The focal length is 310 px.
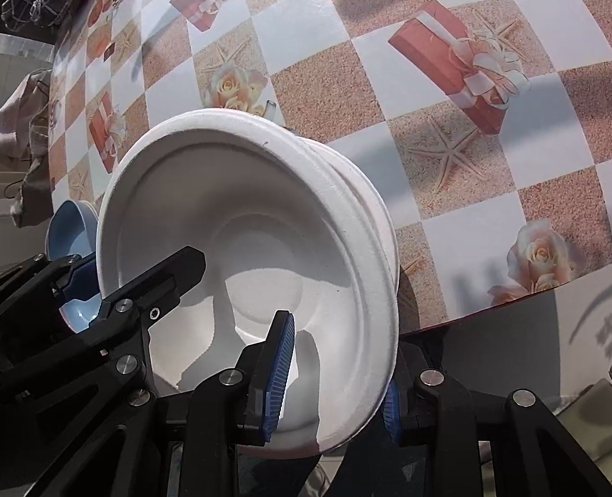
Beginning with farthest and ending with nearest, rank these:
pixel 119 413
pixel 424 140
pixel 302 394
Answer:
pixel 424 140, pixel 302 394, pixel 119 413

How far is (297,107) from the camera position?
19.1cm

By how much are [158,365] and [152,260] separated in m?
0.051

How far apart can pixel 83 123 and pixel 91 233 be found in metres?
0.173

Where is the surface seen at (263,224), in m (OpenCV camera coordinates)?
(-0.019, -0.010, 0.136)

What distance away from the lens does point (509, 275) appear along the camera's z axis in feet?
0.509

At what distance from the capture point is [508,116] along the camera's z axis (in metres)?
0.143

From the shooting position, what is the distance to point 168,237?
0.447 feet

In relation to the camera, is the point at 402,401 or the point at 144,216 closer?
the point at 402,401

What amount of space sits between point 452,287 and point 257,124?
0.487 feet

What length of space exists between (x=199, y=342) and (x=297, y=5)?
0.778ft

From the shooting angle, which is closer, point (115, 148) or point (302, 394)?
point (302, 394)

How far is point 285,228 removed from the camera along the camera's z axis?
0.132m

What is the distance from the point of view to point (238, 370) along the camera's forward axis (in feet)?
0.267

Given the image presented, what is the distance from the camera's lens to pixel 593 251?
12.9 centimetres

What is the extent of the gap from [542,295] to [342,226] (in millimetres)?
777

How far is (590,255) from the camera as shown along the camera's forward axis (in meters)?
0.130

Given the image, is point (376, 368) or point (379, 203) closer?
point (376, 368)

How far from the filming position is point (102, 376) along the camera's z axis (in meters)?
0.069

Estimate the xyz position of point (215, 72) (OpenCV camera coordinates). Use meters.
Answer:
(-0.075, -0.140, 0.212)

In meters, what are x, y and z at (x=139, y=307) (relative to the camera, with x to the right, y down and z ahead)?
(-0.062, 0.022, 0.101)

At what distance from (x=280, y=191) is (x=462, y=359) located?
2.493 ft

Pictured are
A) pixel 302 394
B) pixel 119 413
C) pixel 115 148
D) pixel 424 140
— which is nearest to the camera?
pixel 119 413
